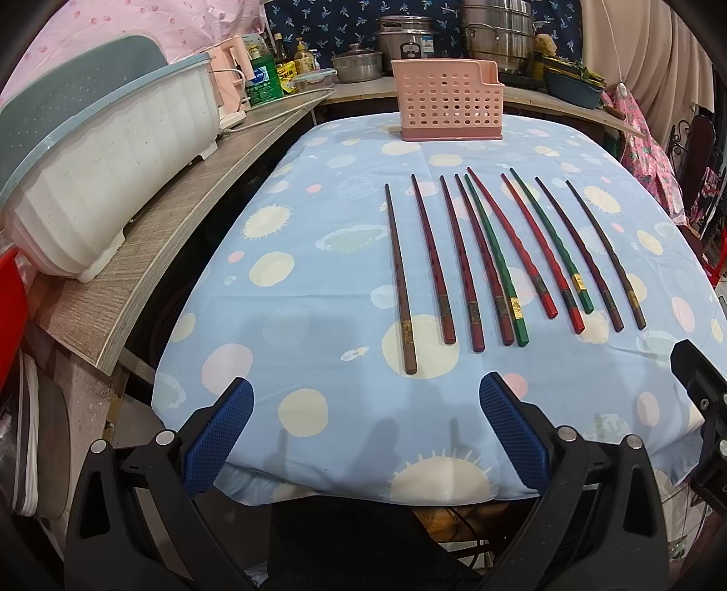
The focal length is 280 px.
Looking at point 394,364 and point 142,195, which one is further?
point 142,195

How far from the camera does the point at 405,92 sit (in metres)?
0.359

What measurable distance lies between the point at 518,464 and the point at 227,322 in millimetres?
241

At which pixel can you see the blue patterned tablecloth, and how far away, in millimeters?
(318, 282), 245 millimeters

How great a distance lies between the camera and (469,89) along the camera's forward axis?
13.29 inches

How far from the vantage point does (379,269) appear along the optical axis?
24.3 centimetres

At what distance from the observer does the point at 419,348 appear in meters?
0.191

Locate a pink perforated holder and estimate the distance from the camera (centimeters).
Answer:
(448, 100), 35.8 centimeters

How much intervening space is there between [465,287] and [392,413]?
11.4 cm

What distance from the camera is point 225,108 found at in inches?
20.20

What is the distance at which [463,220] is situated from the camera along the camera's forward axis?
269 millimetres

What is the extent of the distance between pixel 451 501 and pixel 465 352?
0.334 ft

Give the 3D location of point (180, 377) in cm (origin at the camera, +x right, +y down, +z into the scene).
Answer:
(-16.3, 7.3, 20.1)

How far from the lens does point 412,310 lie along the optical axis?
212 millimetres

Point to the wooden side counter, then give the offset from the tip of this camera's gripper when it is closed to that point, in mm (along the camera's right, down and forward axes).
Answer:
(150, 273), offset (-199, -54, 73)

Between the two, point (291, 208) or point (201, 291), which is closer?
point (201, 291)

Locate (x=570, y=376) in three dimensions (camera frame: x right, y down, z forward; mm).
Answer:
(146, 58, 153)

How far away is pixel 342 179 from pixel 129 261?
28.8 cm

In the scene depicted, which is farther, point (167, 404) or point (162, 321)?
point (162, 321)

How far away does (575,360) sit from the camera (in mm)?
158
